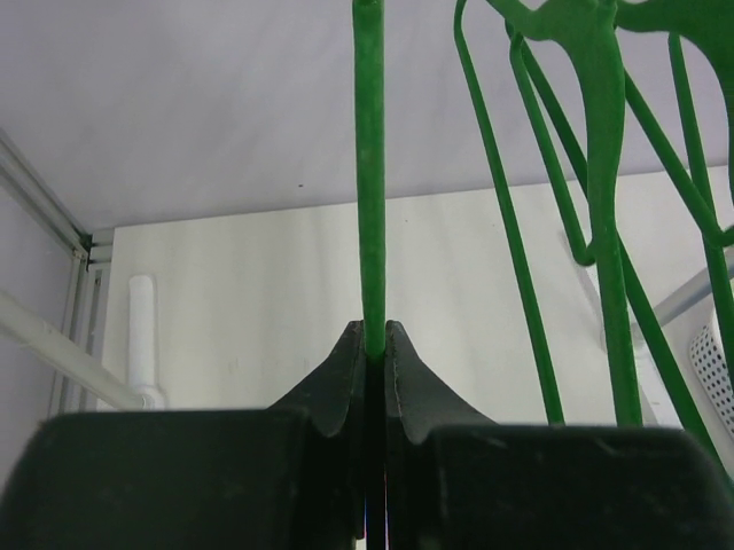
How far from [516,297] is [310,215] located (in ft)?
1.100

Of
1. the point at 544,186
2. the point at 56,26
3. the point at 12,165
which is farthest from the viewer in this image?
the point at 544,186

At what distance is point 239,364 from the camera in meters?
0.576

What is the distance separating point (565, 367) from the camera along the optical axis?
23.79 inches

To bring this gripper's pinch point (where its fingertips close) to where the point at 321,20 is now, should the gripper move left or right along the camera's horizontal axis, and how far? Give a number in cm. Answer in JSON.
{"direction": "left", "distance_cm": 5.5}

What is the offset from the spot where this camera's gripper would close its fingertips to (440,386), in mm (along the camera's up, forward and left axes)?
(-3, -59, -13)

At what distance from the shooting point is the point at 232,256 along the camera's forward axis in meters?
0.654

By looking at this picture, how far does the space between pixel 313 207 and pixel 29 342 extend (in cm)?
45.2

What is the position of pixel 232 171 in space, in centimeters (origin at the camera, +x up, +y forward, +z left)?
(14.6, 62.6, 19.7)

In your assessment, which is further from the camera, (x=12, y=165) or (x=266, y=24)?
(x=12, y=165)

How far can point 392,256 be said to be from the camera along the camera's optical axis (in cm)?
67.3

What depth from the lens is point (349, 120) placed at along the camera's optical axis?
587mm

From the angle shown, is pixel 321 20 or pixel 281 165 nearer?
pixel 321 20

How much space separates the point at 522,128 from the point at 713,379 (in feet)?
1.387

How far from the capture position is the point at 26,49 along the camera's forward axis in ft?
1.442

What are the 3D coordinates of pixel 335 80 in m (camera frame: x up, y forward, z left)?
(0.233, 0.532, 0.045)

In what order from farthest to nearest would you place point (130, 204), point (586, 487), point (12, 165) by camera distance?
point (130, 204), point (12, 165), point (586, 487)

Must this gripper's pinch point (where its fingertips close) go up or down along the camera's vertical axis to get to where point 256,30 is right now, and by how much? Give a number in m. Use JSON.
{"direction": "up", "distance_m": 0.275}

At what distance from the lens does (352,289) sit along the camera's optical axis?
64.1 centimetres

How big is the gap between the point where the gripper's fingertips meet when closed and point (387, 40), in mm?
447

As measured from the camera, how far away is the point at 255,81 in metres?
0.513

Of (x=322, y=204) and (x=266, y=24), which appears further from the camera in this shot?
(x=322, y=204)

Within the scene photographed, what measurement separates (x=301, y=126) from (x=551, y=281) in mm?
423

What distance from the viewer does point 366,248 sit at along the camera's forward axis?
0.104 metres

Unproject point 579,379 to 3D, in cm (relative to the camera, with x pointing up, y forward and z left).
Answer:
(-14.0, 59.7, -27.7)

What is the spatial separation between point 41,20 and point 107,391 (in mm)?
358

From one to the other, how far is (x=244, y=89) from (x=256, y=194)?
18.2 centimetres
